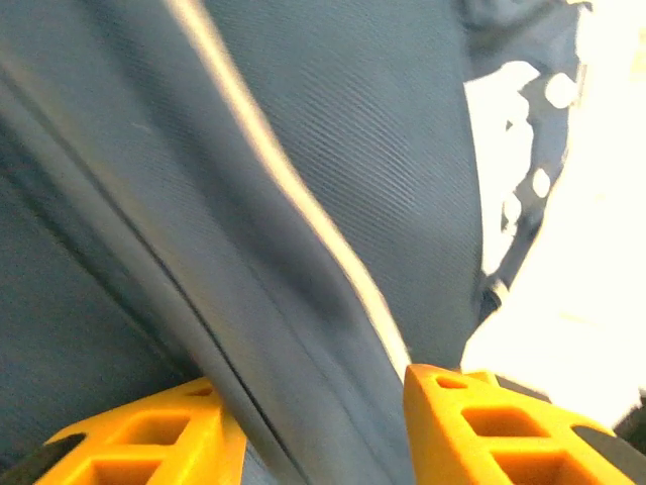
Tell me the distance from the viewpoint to the spot at pixel 630,330. Report lengths in meters. No need to be exact.

0.65 m.

farther from camera: the spot at pixel 362,332 than the spot at pixel 642,183? (Y/N)

N.

The spot at pixel 615,248 is how far from the camera in meters? No need to be exact.

0.69 m.

Based on this photo, what's the distance between the spot at pixel 642,268 and the spot at pixel 630,330 in meters? No need to be exact.

0.11 m.

Is the spot at pixel 610,383 nearer than 0.9 m to the camera or not? (Y/N)

Y.

Depth reading at the spot at pixel 642,268 in meters? No need to be exact.

0.66 m.

